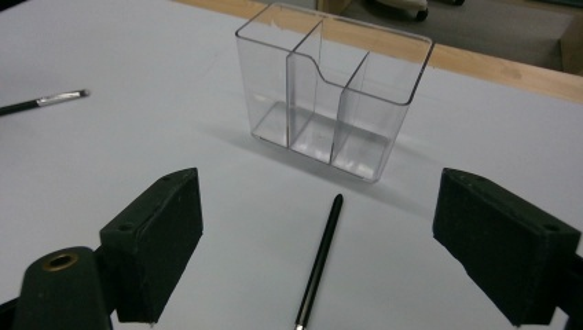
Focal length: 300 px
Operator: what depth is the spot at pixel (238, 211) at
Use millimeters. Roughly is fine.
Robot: 235 mm
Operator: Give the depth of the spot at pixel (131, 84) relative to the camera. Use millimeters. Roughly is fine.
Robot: 337 mm
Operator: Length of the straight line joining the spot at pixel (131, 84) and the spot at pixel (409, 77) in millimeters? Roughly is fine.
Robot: 294 mm
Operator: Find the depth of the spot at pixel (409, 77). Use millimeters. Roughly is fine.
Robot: 225 mm
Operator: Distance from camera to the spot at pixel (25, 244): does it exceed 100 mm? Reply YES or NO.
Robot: YES
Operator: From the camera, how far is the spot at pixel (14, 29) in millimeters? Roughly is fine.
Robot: 413 mm
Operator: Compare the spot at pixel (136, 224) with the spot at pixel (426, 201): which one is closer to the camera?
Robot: the spot at pixel (136, 224)
